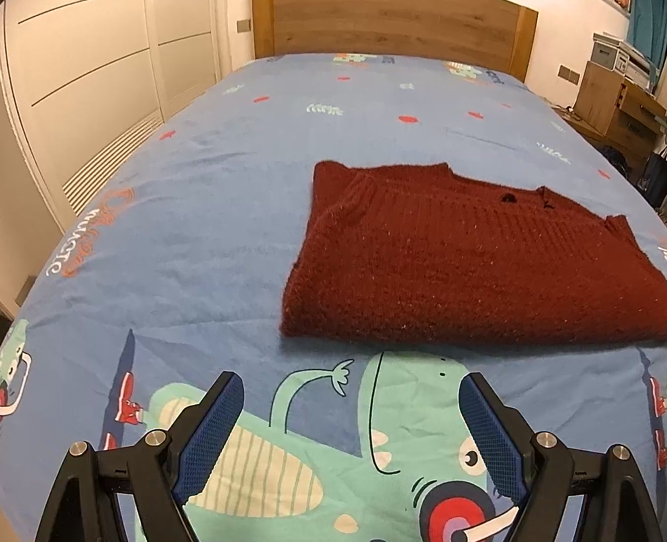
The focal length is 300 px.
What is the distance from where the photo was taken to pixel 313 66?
1.016 meters

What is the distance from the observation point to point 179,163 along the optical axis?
0.470 metres

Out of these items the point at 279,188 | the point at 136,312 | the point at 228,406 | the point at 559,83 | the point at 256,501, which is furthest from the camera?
the point at 559,83

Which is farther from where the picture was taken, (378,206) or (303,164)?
(303,164)

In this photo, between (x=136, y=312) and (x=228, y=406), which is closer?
(x=228, y=406)

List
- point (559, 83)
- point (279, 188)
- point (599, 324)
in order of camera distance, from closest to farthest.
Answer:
point (599, 324) < point (279, 188) < point (559, 83)

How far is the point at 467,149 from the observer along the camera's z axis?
0.484 metres

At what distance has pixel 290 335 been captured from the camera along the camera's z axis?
0.232m

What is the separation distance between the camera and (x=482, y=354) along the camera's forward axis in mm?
223

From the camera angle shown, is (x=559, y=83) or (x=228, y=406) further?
(x=559, y=83)

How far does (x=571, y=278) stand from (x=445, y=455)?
0.701 feet

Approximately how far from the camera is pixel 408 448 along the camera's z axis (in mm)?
182

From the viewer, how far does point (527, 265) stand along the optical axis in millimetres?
250

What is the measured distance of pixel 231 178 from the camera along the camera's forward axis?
0.412m

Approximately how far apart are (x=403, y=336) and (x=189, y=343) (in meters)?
0.182

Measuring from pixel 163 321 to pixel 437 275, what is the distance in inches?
10.04

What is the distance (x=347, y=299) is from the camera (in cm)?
22.0

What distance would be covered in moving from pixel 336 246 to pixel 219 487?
0.210 meters

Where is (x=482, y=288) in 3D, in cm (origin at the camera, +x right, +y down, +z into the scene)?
(12.1, 1.3, 22.6)

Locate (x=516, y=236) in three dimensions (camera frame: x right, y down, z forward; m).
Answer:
(0.192, -0.040, 0.275)

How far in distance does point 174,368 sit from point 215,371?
4.2 cm

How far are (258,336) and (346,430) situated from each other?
10.5 centimetres

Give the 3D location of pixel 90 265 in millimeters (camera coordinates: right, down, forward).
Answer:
(-337, -14, 320)
